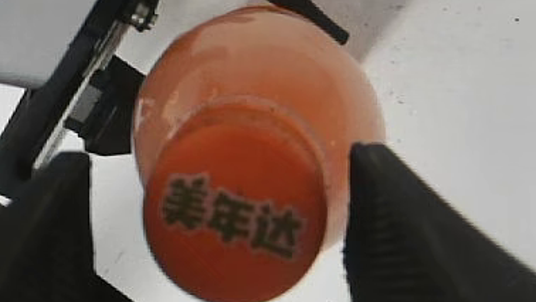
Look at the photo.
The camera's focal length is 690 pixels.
the cap at (x=234, y=217) depth from viewpoint - 11 centimetres
